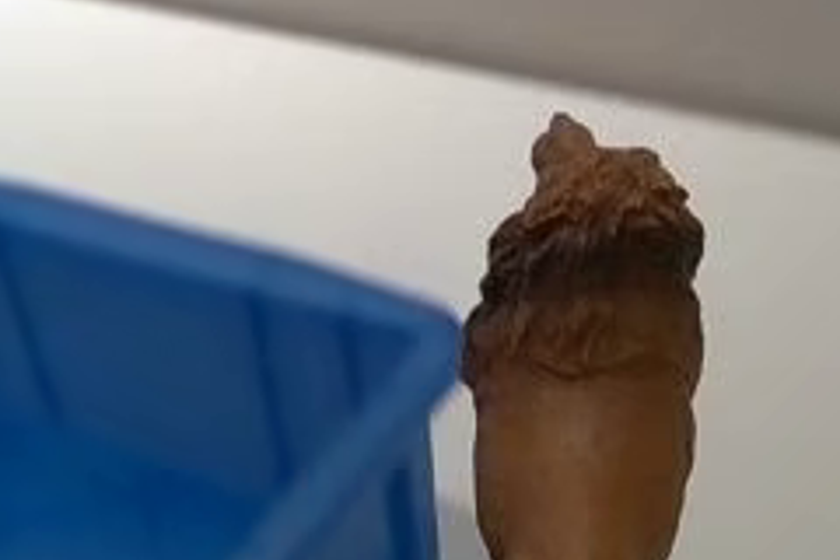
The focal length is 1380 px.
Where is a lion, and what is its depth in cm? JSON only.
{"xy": [582, 425], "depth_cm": 16.6}
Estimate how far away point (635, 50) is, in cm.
49.7
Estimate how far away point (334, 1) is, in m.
0.54
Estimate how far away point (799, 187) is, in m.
0.45
